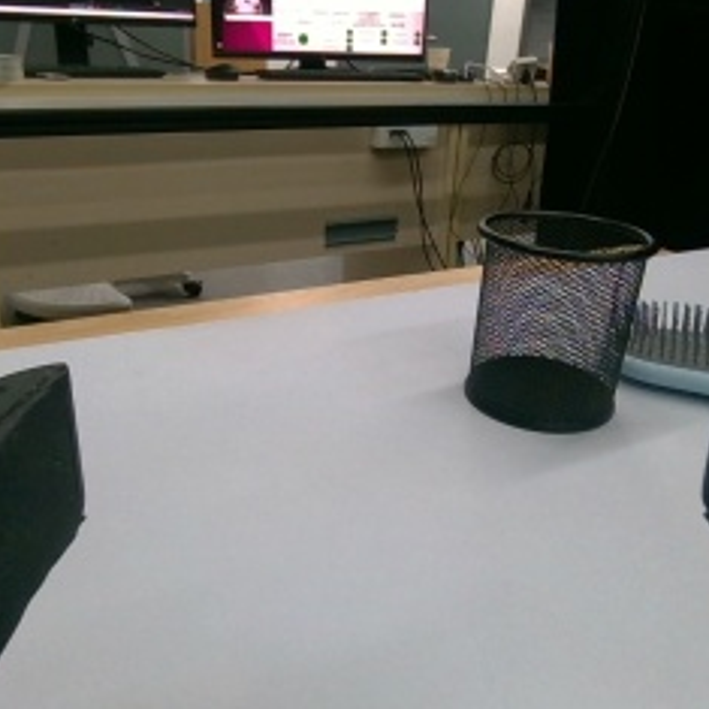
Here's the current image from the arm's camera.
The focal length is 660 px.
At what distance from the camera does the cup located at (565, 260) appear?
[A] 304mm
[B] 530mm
[A] 304mm
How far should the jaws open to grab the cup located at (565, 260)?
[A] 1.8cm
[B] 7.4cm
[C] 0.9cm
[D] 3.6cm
[B] 7.4cm
